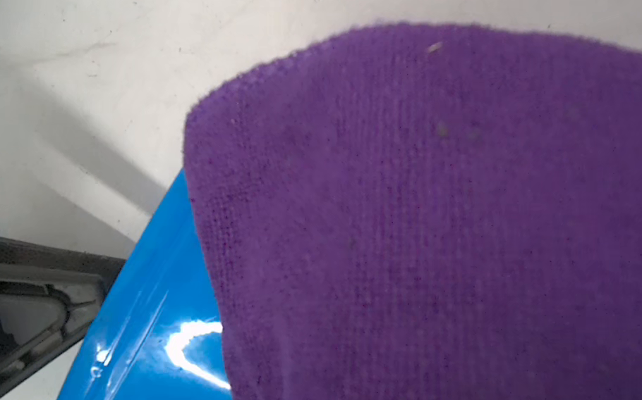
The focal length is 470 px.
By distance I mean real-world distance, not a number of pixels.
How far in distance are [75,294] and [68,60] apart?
0.103 metres

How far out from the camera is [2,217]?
0.732ft

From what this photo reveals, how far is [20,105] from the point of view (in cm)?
22.3

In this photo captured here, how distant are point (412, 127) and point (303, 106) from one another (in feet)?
0.061

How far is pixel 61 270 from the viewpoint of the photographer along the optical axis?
0.572ft

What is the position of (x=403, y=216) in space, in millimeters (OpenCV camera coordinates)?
(12, 2, 70)

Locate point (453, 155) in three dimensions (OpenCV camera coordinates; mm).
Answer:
(20, -6, 71)

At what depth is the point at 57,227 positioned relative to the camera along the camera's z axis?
214 millimetres

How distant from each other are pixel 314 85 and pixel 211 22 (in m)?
0.132

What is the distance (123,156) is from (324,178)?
0.154 m

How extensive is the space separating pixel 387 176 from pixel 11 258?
168 mm

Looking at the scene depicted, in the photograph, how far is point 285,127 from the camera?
3.18 inches

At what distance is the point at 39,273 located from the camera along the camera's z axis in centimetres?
16.4

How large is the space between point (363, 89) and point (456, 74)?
0.015 m

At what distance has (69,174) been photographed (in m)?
0.213

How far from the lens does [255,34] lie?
19.0 centimetres

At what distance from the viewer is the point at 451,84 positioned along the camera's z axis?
7.4 centimetres

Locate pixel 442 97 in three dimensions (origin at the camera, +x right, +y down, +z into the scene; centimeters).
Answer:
(1.9, -1.5, 7.4)
